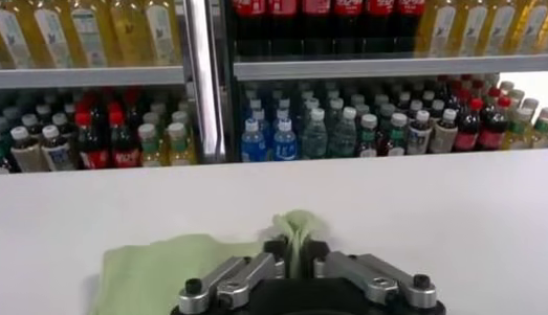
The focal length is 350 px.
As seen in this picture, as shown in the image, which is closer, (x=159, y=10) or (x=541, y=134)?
(x=159, y=10)

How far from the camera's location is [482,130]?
84.8cm

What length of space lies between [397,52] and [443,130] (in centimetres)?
22.4

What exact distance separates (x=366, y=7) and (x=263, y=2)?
0.734 ft

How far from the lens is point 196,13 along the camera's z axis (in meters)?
0.633

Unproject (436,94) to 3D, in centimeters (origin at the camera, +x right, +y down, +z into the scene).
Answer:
(44.8, -17.3, 94.6)

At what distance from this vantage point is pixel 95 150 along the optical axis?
73.8cm

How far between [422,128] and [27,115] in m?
0.924

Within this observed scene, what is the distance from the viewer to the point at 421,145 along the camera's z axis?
82.0 cm

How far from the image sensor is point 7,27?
0.690 m

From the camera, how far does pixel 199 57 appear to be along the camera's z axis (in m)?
0.638

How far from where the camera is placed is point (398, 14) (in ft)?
2.497

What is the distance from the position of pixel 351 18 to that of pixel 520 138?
0.536 m

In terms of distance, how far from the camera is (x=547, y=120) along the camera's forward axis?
0.813 metres

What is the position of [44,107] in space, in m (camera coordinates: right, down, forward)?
(-0.533, -0.116, 0.831)

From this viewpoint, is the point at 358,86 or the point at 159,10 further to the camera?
the point at 358,86

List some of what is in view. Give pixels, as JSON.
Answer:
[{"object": "shirt", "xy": [159, 286]}]
